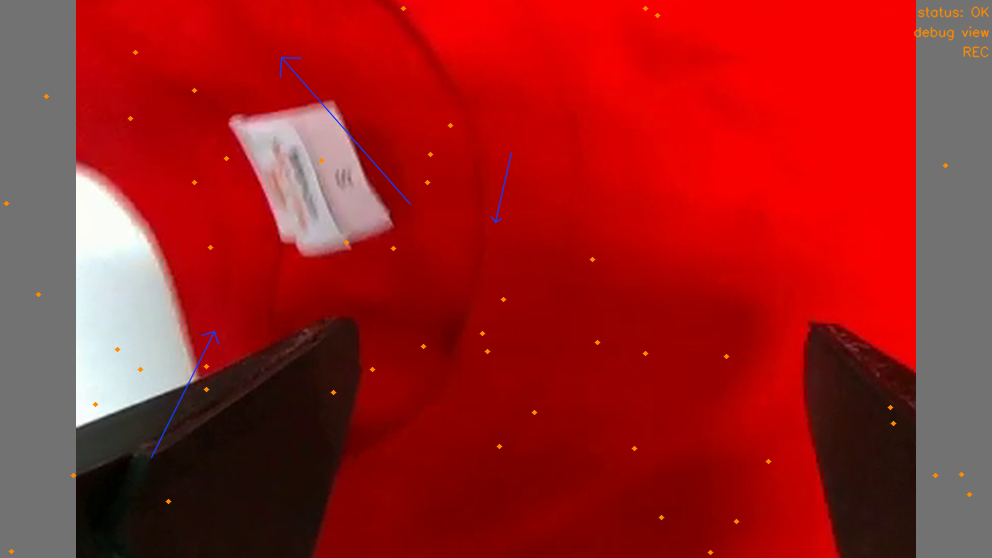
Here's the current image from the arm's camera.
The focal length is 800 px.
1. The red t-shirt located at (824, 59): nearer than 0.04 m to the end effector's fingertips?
no
